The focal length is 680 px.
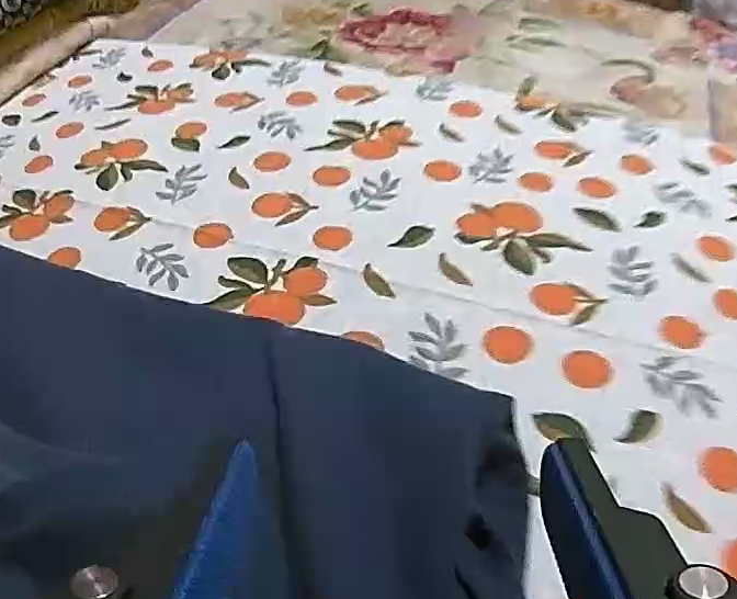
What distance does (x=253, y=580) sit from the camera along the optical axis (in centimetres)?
16.5

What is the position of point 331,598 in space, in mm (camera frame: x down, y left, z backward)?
(77, 10, -165)

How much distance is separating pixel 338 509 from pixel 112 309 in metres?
0.119

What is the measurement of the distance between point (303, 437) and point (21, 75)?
386 mm

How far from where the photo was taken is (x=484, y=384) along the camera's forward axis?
254 mm

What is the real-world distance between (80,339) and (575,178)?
256 millimetres

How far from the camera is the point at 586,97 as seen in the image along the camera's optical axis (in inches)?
39.50

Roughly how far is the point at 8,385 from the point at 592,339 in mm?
226

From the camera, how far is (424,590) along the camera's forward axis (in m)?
0.171

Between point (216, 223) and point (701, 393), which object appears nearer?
point (701, 393)

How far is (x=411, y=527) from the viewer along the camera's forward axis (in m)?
0.184

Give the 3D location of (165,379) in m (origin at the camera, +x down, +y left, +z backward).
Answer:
(0.027, 0.068, -0.222)

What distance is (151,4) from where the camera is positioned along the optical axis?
4.060 ft

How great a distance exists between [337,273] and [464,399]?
104 millimetres

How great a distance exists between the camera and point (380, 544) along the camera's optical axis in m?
0.179

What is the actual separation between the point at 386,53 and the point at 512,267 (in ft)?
2.939

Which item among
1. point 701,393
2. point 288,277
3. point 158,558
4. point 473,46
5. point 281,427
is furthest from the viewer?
point 473,46

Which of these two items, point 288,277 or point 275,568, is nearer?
point 275,568

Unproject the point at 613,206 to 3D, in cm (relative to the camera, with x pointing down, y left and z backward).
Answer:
(-4.7, -12.5, -33.4)

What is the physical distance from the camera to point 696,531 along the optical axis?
20.7cm

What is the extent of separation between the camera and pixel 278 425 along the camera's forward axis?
204mm

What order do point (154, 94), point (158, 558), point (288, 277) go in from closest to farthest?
1. point (158, 558)
2. point (288, 277)
3. point (154, 94)

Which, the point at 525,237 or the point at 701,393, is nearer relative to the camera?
the point at 701,393
